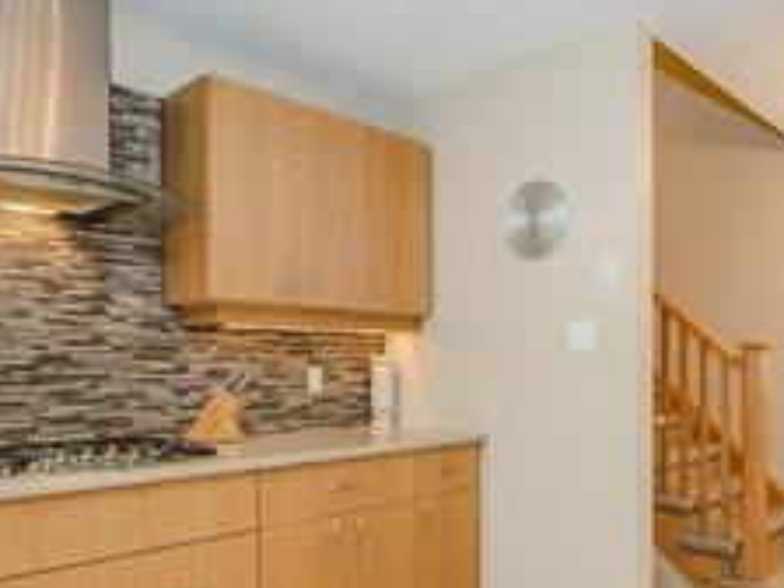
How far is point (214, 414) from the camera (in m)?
2.58
